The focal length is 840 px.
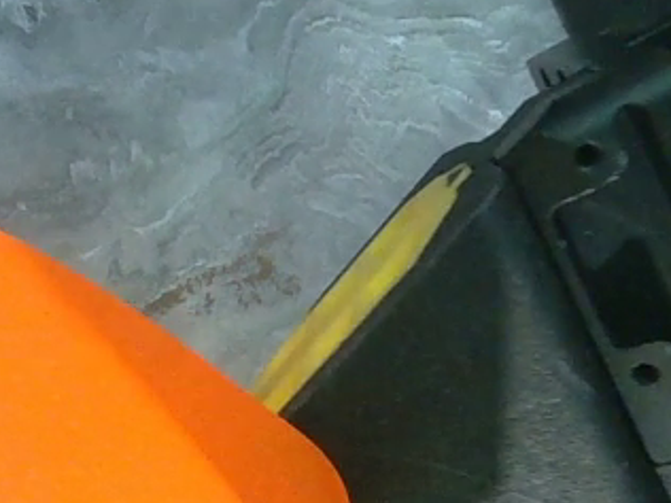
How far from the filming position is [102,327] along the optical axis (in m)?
0.139

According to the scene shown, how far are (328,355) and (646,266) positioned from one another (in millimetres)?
37

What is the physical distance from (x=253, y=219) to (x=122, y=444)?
5.5cm

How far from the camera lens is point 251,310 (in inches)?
6.49

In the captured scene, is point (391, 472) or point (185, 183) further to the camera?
point (185, 183)

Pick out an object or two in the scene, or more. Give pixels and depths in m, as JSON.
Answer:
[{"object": "housing", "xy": [493, 431], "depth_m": 0.091}]

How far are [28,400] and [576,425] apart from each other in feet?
0.283

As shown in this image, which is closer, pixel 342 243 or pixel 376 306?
pixel 376 306

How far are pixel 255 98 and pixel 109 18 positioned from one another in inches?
1.32

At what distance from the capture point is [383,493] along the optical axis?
0.310 feet

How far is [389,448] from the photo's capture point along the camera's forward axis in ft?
0.305

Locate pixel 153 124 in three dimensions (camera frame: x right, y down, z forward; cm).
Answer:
(-3.5, -2.4, 16.5)

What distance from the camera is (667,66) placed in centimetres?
8.6

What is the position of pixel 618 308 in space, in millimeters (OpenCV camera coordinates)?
(31, 6, 91)

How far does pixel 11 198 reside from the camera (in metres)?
0.144

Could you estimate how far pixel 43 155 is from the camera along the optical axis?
150 millimetres

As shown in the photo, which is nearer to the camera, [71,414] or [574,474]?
[574,474]

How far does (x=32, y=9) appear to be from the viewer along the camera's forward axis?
0.515 ft
